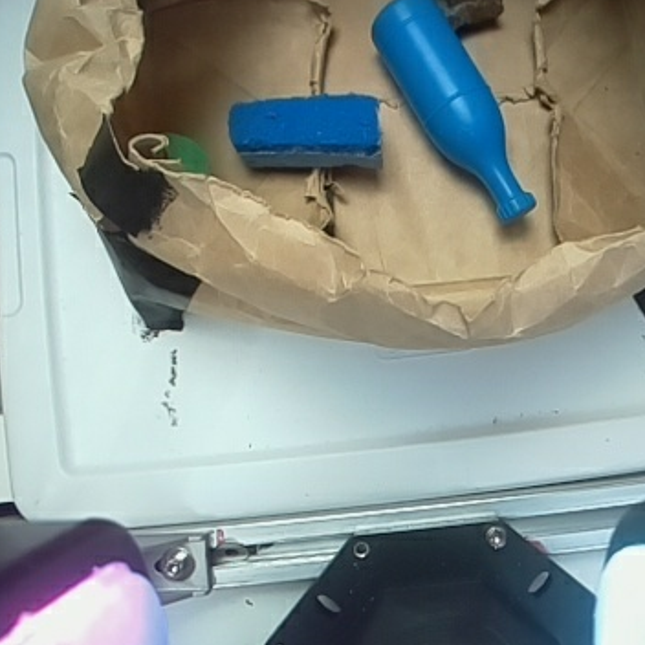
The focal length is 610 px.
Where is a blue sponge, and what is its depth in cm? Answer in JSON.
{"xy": [292, 132], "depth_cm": 25.6}
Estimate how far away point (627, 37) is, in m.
0.285
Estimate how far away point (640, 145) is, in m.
0.281
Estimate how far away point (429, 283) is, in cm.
27.8
